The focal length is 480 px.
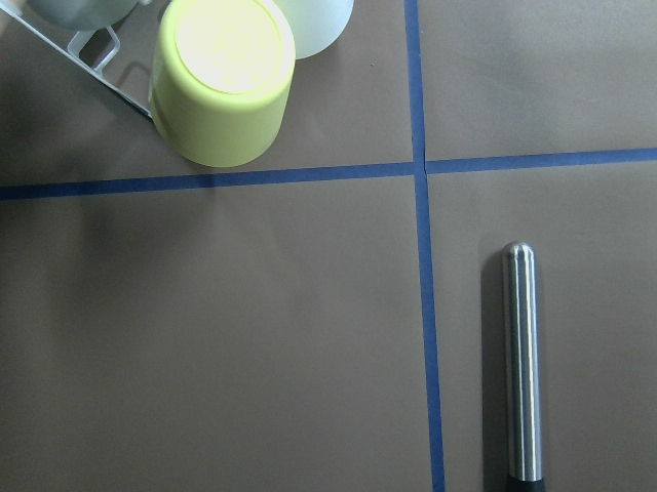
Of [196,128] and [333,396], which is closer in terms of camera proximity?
[196,128]

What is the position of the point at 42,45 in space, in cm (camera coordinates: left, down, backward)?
(21.1, -15.0, -35.0)

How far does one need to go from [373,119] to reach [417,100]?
3.6 cm

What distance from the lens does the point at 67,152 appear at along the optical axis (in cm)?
35.3

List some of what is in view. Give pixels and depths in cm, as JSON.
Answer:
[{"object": "steel rod", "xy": [520, 360], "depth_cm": 35.6}]

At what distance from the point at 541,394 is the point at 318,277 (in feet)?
0.635

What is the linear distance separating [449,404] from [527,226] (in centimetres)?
14.9

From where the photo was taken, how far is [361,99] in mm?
358

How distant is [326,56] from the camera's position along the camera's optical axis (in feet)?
1.167

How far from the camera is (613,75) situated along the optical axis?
14.21 inches

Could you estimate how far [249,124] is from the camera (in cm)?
22.6

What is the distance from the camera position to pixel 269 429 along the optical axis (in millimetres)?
364

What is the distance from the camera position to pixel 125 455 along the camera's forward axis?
362mm

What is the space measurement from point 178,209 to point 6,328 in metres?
0.157

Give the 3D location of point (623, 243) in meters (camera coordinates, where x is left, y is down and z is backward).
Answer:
(-0.226, -0.004, -0.365)

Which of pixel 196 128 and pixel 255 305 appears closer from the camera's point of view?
pixel 196 128

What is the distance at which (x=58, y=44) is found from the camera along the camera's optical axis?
34.8cm
